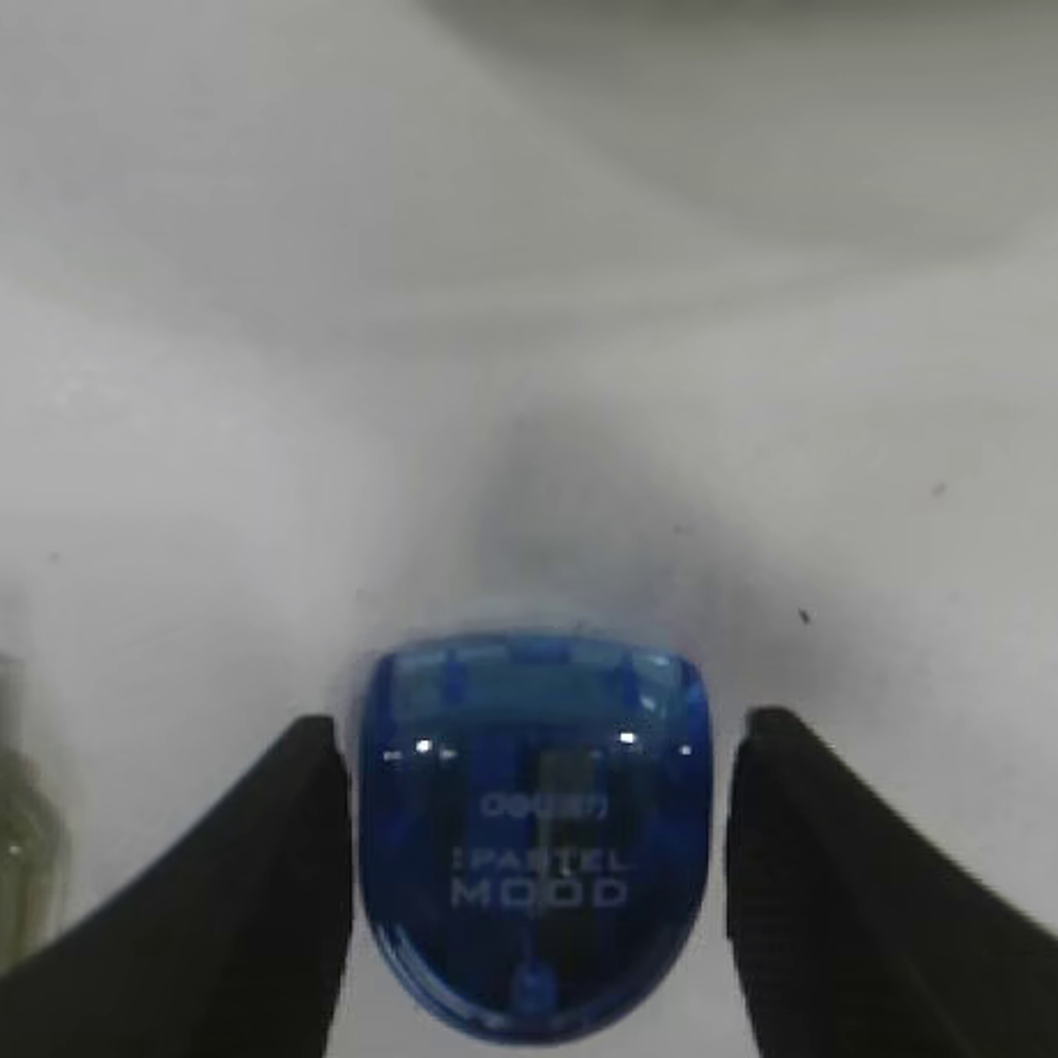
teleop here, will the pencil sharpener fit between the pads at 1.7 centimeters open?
nope
